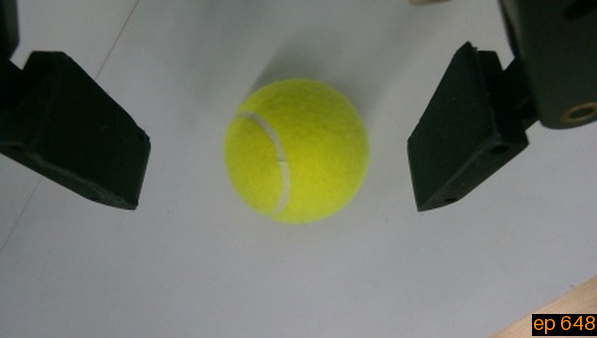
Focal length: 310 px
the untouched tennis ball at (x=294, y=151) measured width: 58 mm
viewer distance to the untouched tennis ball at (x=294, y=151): 112 mm
